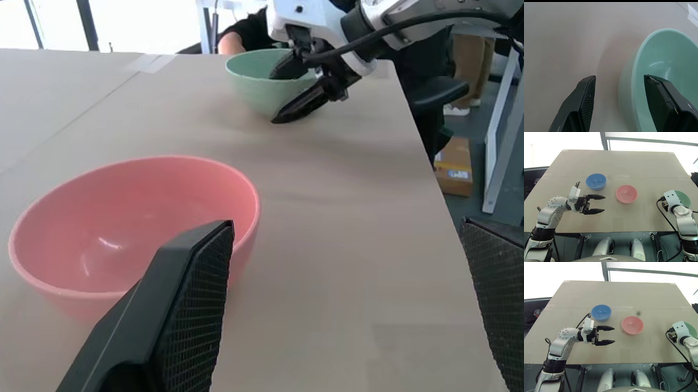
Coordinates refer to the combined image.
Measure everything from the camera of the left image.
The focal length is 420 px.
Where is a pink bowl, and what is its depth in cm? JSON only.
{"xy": [130, 227], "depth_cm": 30.2}
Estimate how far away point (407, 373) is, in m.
0.228
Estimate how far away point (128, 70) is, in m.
0.681
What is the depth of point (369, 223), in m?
0.339
